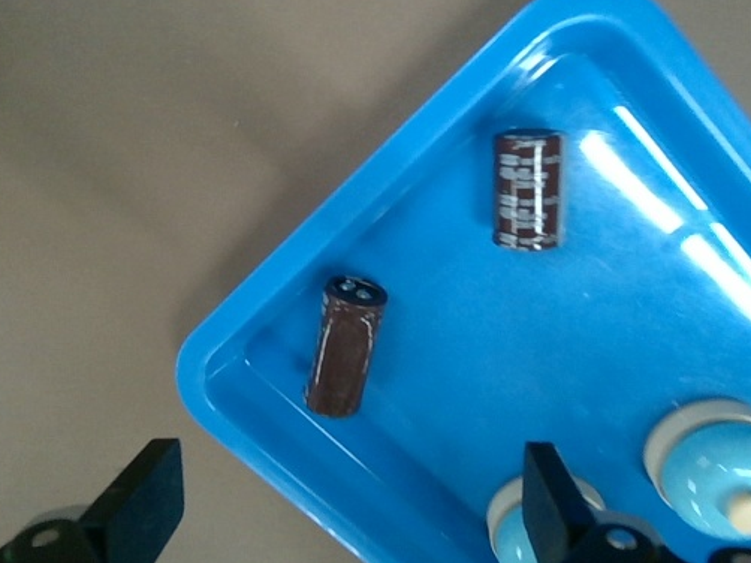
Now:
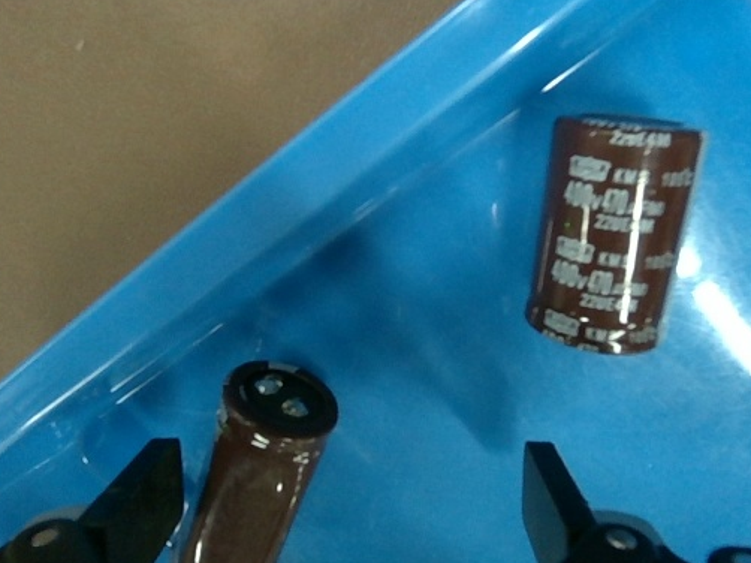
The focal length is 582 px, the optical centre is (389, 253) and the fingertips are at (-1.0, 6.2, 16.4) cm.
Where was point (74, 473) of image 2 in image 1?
[242, 370]
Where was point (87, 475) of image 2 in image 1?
[249, 371]
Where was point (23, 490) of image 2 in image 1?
[220, 378]
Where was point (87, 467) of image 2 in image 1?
[249, 366]
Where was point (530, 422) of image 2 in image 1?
[497, 292]
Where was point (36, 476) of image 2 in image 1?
[224, 372]
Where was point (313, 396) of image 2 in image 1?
[373, 290]
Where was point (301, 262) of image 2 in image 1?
[374, 222]
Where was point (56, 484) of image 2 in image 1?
[234, 376]
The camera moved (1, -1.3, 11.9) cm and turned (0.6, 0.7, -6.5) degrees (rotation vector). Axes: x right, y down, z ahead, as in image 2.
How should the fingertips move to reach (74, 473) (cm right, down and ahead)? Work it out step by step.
In image 1: (242, 370)
Lens distortion: small
With the camera's turn undone = (242, 370) rotated by (-0.6, -0.7, 6.5) degrees = (221, 359)
Shift in x = 221 - 74 = 147 px
Pixels from centre = 221 - 389 = -168 px
Depth = (focal length · move right - pixels from centre · move ahead) / shift = (582 · 1 - (-168) · 11.9) / 147 = (582 - (-1999.2)) / 147 = 2581.2 / 147 = 17.6 cm
Right of the camera = (x - centre x) · depth / focal length = (74 - 389) · 17.6 / 582 = -9.5 cm
Down from the camera = (y - centre y) · depth / focal length = (473 - 253) · 17.6 / 582 = 6.7 cm
From the fingertips = (right, down, depth) - fingertips = (-9.5, 6.7, 17.6) - (-1.0, 6.2, 16.4) = (-8.5, 0.5, 1.2) cm
Is that point where the fingertips would close? no
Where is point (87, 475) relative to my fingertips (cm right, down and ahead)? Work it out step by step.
In image 1: (249, 371)
Lens distortion: small
With the camera's turn undone = (249, 371) rotated by (-0.6, -0.7, 6.5) degrees = (228, 361)
Shift in x = 228 - 87 = 141 px
Pixels from centre = 228 - 389 = -161 px
Depth = (focal length · move right - pixels from centre · move ahead) / shift = (582 · 1 - (-161) · 11.9) / 141 = (582 - (-1915.9)) / 141 = 2497.9 / 141 = 17.7 cm
Right of the camera = (x - centre x) · depth / focal length = (87 - 389) · 17.7 / 582 = -9.2 cm
Down from the camera = (y - centre y) · depth / focal length = (475 - 253) · 17.7 / 582 = 6.8 cm
From the fingertips = (right, down, depth) - fingertips = (-9.2, 6.8, 17.7) - (-1.0, 6.2, 16.4) = (-8.2, 0.6, 1.3) cm
Is that point where the fingertips would close? no
